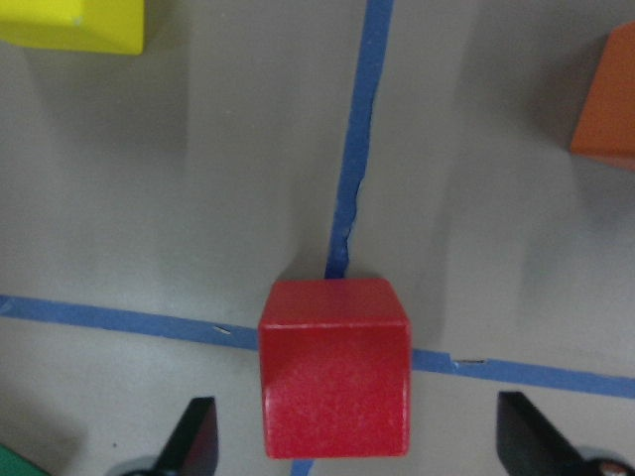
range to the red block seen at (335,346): 5.7 in
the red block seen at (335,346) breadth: 1.9 in
